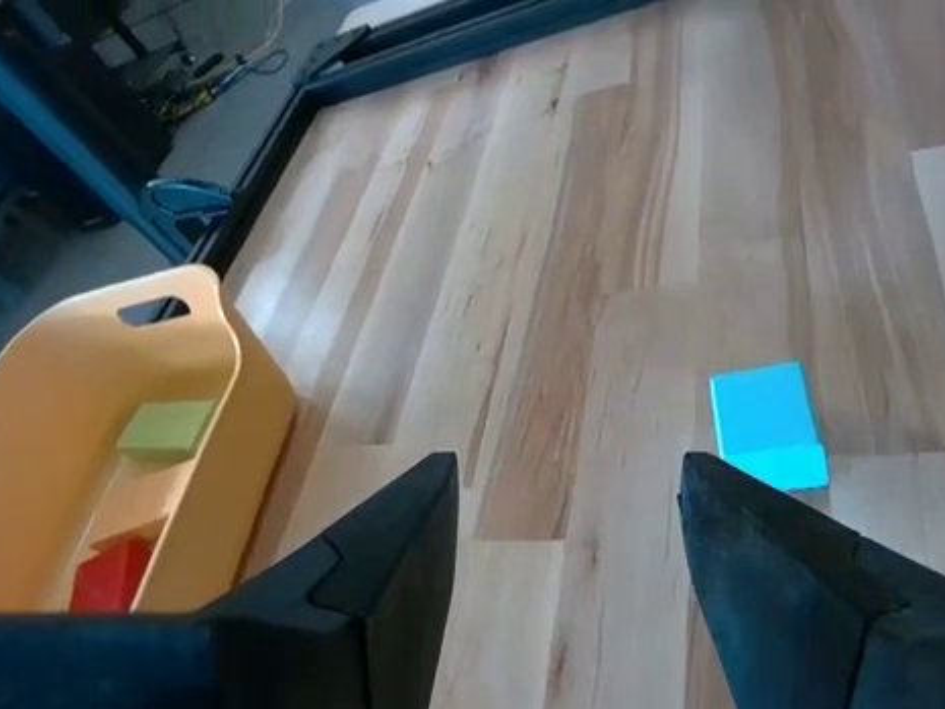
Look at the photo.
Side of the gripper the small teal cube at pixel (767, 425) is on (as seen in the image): right
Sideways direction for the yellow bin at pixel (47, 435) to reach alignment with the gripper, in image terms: right.
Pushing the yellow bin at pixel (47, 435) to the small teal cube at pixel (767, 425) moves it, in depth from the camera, closer
